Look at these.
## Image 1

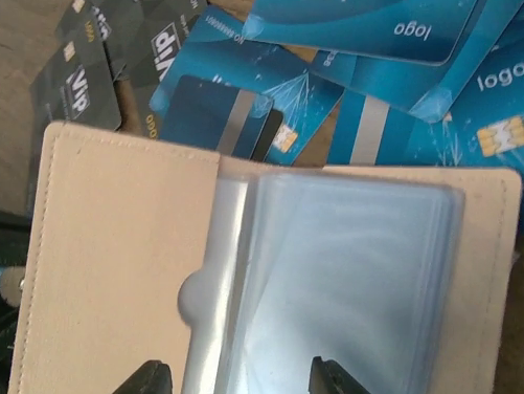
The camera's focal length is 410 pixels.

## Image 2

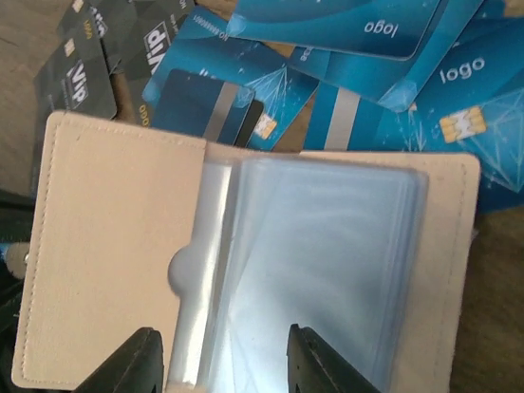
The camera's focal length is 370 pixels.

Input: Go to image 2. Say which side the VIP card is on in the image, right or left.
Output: Right.
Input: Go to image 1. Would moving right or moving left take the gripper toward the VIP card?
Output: Right.
